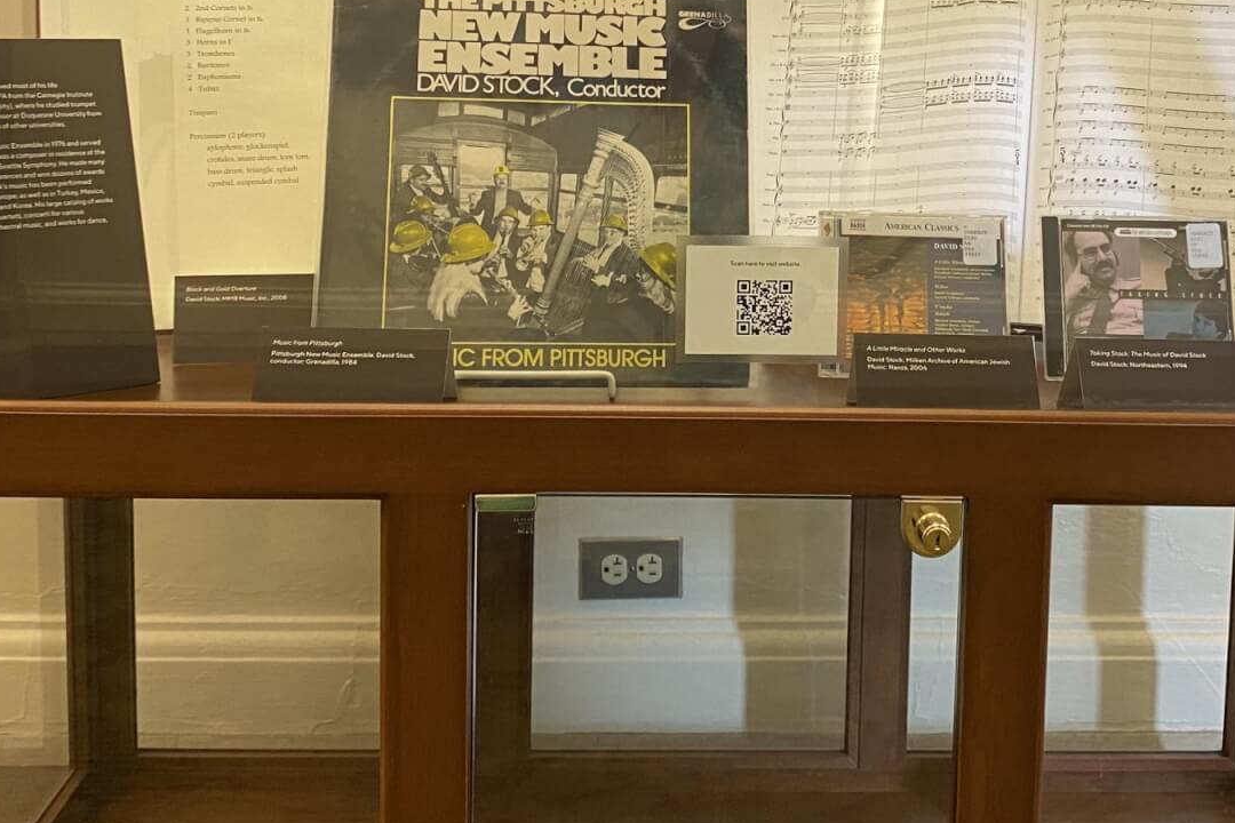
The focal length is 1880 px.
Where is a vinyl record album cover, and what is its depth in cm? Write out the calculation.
Pixel: (532, 167)
Edges: (326, 167), (743, 167)
Span in pixels = 743 − 326 = 417 px
Physical span ≈ 31.1 cm
Depth = focal length × physical span ÷ span in pixels = 1880 × 31.1 ÷ 417 = 140.2 cm
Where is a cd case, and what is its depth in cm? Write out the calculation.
Pixel: (1134, 280)
Edges: (1045, 282), (1230, 278)
Span in pixels = √((1230 − 1045)² + (282 − 278)²) = 185 px
Physical span ≈ 14.1 cm
Depth = focal length × physical span ÷ span in pixels = 1880 × 14.1 ÷ 185 = 143.3 cm
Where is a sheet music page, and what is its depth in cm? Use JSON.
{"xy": [209, 29], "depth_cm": 140.0}
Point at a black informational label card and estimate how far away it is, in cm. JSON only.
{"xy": [0, 221], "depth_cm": 136.8}
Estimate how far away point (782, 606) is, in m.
1.439
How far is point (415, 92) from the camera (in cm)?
140.0
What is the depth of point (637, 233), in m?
1.417
